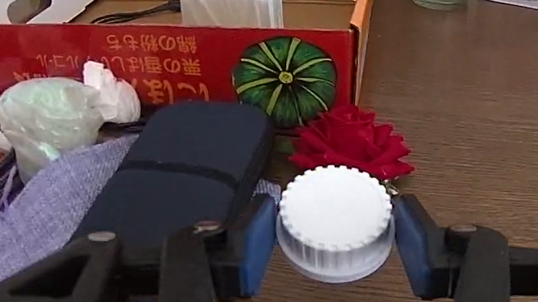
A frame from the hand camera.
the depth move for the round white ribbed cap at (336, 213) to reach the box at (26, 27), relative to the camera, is farther
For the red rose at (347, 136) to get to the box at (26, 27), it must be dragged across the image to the left.
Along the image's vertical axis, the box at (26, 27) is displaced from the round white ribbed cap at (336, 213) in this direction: up.
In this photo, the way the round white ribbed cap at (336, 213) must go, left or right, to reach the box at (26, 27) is left.
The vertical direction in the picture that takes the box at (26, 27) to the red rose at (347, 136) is down.
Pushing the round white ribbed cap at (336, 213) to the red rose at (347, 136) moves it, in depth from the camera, farther
